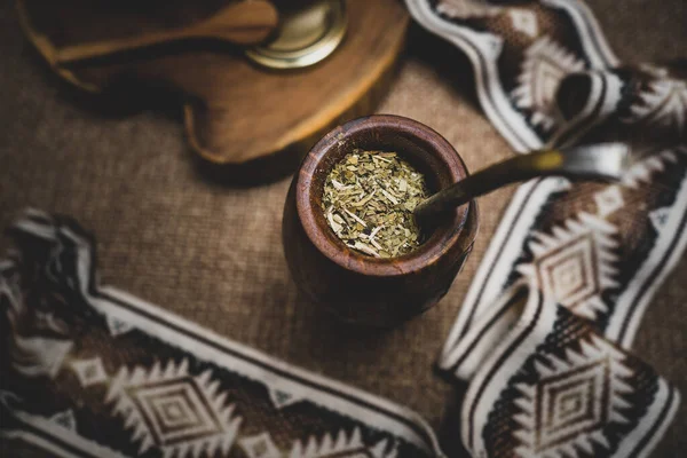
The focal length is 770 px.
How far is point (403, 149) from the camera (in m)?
0.427
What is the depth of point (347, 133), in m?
0.413
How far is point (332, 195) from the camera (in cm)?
42.2
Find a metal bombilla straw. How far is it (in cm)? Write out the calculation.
Position in the image: (528, 168)
Edge pixels: (416, 207), (626, 148)
Apparent size = √((626 − 416)² + (207 − 148)²) = 218 px
Physical size ≈ 9.5 cm
Depth = focal length × physical size / apparent size = 770 × 9.5 / 218 = 33.6 cm
